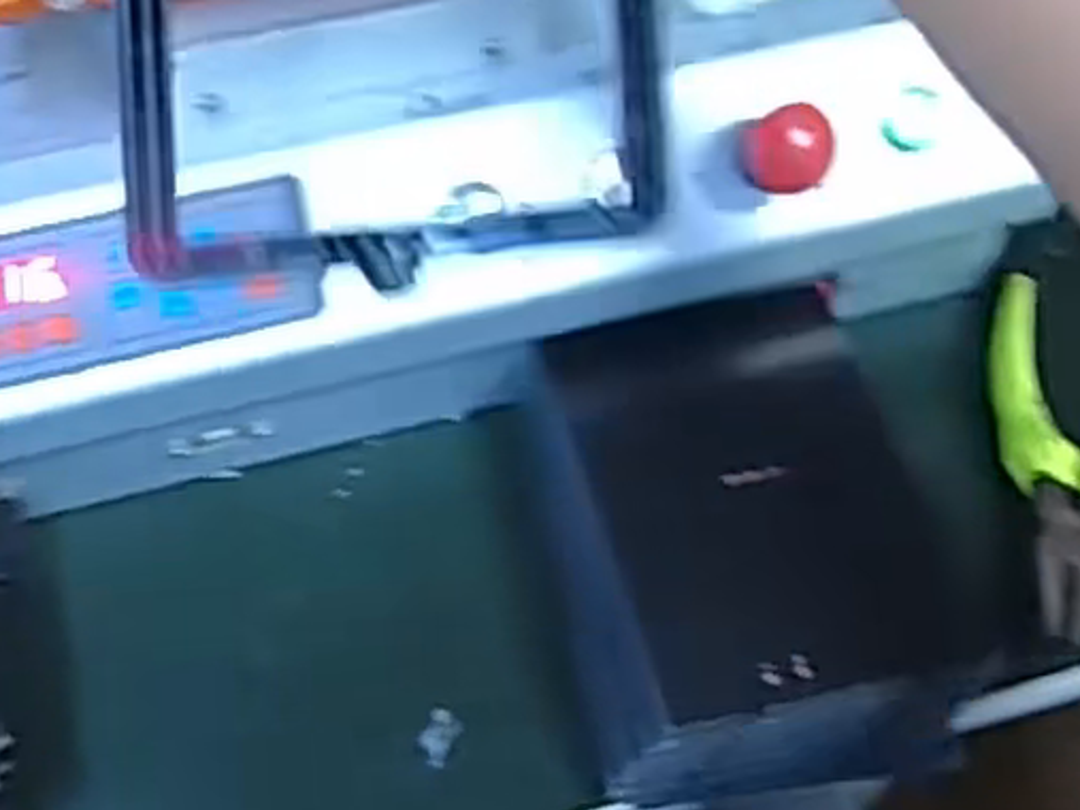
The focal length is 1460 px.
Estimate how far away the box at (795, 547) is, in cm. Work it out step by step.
Opposite edges: (722, 300), (812, 784)
Physical size ~ 16.1 cm
Size in the image = sqrt((812 - 722)**2 + (784 - 300)**2) = 492 px
Depth = focal length * physical size / size in the image = 1460 * 16.1 / 492 = 47.8 cm
